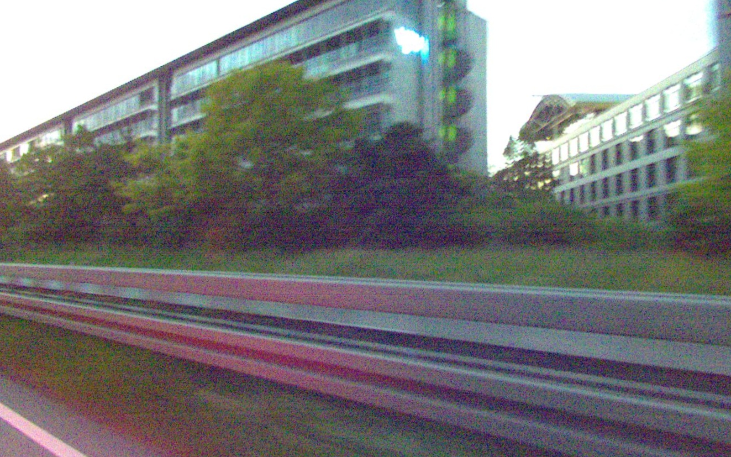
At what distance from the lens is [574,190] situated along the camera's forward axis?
74.9m

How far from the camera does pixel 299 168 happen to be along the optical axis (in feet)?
109

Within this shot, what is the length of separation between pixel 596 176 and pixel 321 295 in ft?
191

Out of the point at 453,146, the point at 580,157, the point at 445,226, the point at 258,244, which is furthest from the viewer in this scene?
the point at 580,157

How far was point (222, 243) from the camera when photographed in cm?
3953

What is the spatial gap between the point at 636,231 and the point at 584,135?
1984 inches

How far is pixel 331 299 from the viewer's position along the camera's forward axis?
18.1 metres

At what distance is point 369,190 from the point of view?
1209 inches

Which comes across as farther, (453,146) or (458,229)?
(453,146)

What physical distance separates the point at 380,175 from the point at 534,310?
59.1 feet

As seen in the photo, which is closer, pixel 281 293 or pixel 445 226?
pixel 281 293

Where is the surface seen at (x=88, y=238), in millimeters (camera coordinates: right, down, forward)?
(-29363, 1046, 59648)

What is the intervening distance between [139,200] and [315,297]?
87.9ft

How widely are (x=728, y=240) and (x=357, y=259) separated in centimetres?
1440

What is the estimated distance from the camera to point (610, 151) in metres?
64.6

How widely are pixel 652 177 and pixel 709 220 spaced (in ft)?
128

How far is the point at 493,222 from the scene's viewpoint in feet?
97.4

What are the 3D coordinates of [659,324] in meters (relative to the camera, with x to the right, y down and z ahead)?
(6.36, 2.00, 11.64)

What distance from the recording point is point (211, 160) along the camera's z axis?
3331 cm

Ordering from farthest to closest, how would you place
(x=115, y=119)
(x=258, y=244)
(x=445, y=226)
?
(x=115, y=119), (x=258, y=244), (x=445, y=226)

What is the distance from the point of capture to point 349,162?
1337 inches

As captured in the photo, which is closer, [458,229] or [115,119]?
[458,229]

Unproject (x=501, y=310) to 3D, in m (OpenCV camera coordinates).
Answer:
(3.75, 2.20, 15.01)
